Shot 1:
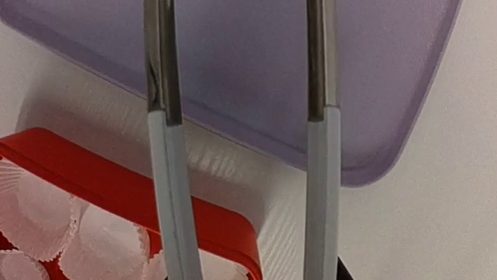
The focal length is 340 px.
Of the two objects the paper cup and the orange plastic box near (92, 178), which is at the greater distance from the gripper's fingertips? paper cup
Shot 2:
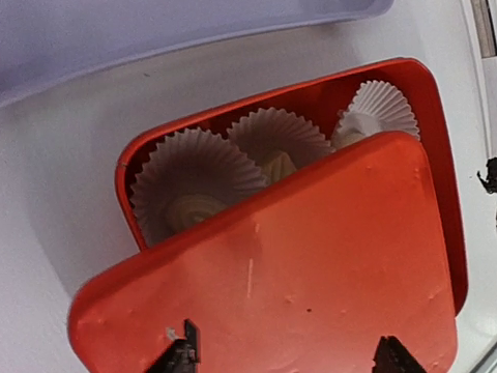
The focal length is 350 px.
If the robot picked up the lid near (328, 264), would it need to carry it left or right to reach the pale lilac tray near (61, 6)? left
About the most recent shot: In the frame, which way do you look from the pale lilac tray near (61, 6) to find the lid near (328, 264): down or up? down
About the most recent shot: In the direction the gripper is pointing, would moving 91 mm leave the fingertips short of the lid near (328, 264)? no
